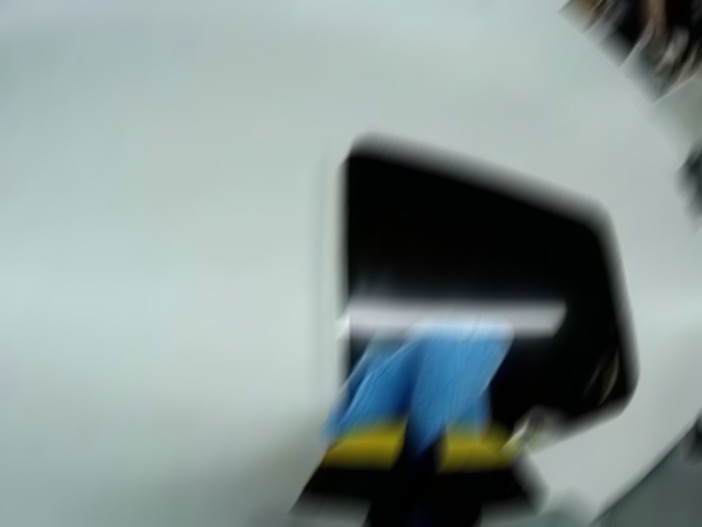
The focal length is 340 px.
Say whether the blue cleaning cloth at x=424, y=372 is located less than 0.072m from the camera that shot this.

nope

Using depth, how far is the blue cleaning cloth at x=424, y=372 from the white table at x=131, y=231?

0.136m

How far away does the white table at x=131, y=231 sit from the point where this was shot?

0.126m

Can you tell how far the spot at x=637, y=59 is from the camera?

0.831m

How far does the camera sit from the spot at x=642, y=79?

0.763m

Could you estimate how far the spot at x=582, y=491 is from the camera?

0.141m

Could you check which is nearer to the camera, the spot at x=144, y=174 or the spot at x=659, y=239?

the spot at x=144, y=174

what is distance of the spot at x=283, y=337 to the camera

0.131m

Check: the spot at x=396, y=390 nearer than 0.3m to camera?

yep

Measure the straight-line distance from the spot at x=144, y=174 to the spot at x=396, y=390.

0.148m

